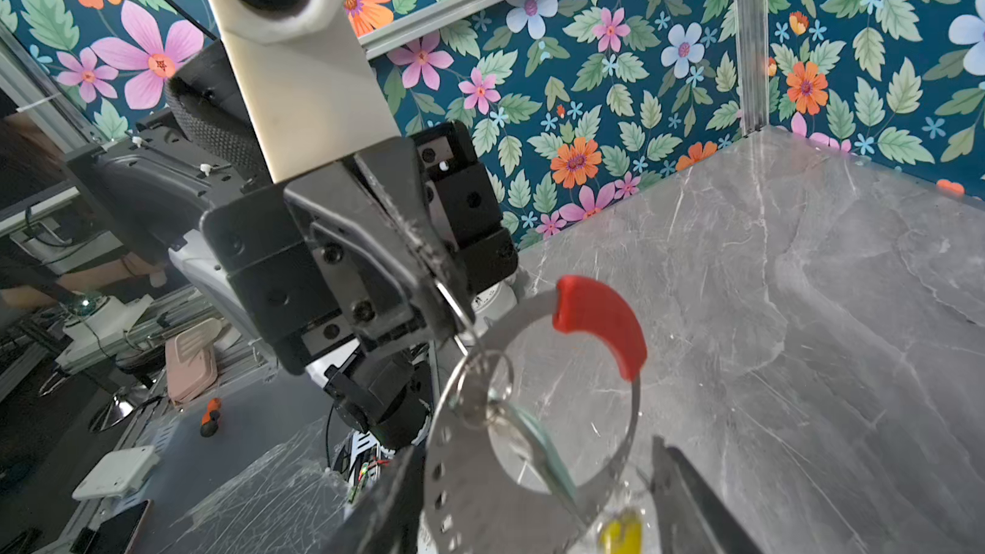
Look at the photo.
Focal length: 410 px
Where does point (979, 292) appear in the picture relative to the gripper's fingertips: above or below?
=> Above.
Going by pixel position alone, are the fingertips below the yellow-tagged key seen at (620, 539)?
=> No.
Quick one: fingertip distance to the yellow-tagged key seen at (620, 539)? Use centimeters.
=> 2.6 cm.
